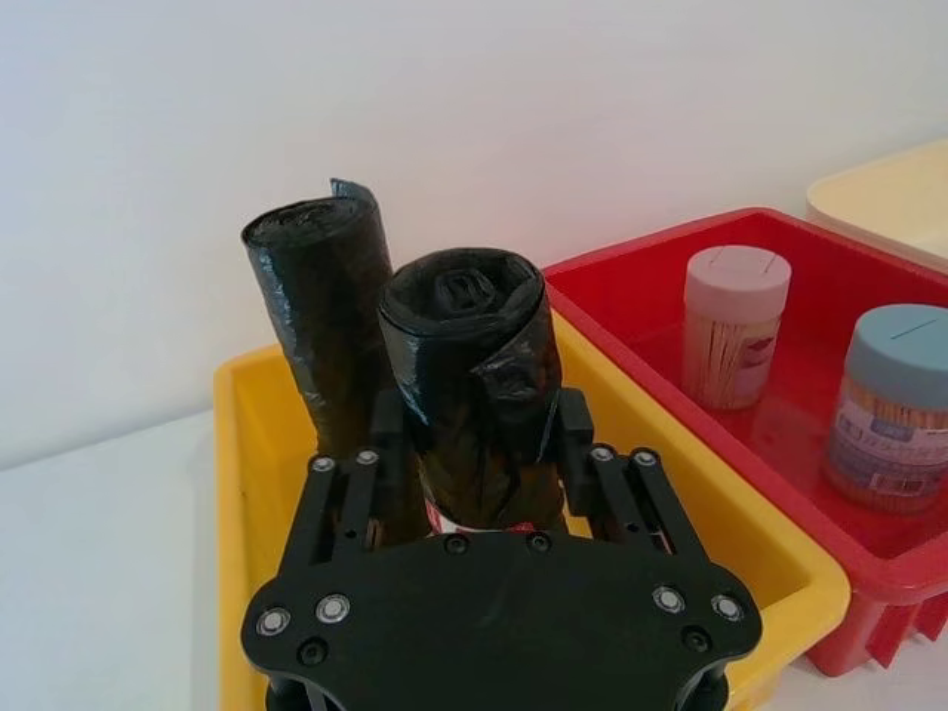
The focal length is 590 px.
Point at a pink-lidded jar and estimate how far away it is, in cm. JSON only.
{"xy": [736, 326], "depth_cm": 32.0}
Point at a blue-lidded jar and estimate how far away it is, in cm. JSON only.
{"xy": [890, 409], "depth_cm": 25.2}
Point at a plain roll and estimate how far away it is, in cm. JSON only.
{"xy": [319, 319], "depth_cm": 21.4}
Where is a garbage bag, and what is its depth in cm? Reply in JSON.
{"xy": [473, 369], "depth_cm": 15.6}
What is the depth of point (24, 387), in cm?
37.1
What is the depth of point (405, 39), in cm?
33.4
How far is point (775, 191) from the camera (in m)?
0.49
